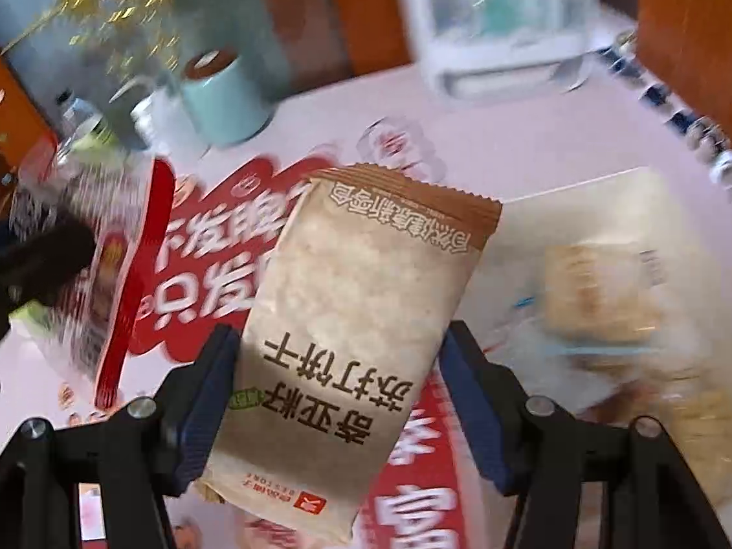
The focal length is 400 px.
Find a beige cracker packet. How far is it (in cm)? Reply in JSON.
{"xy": [375, 257], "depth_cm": 11.5}
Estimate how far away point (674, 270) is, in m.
0.27
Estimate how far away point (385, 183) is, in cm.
12.2
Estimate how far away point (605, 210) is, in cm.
31.8
